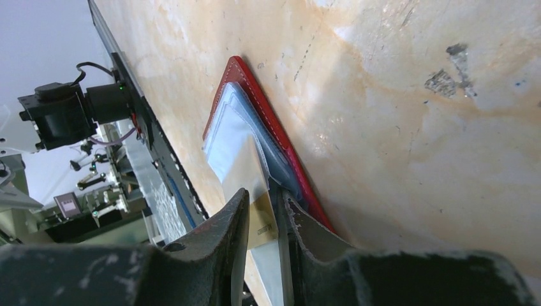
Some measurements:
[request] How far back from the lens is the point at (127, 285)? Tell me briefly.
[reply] 1.2 in.
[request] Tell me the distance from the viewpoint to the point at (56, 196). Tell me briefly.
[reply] 133.2 in.
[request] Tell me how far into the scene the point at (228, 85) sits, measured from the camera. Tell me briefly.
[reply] Roughly 5.7 in.
